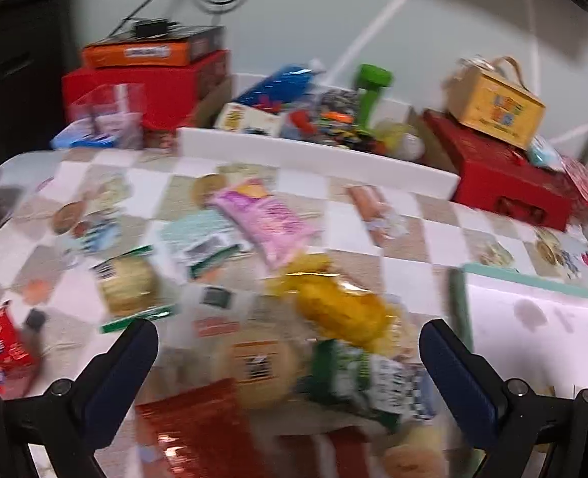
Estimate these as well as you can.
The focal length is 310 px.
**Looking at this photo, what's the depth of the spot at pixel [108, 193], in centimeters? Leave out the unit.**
31.6

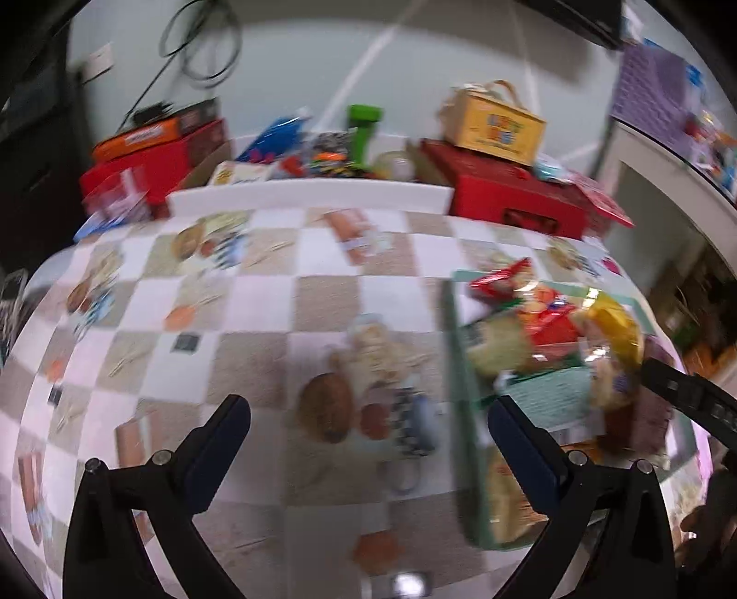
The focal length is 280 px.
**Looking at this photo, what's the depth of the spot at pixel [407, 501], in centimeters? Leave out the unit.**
14.7

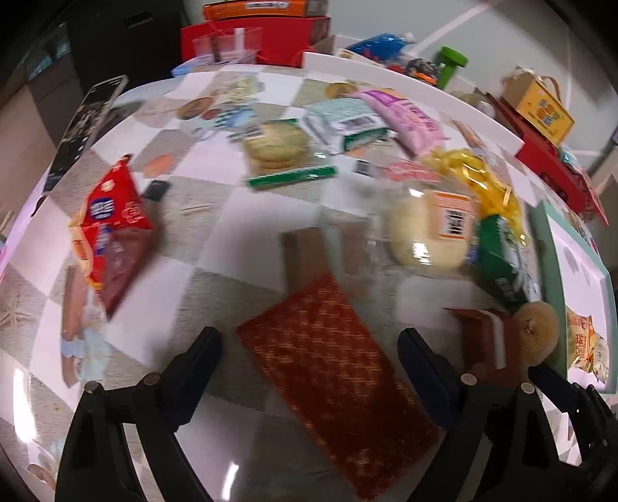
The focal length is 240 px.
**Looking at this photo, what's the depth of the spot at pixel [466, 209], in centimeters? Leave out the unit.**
11.2

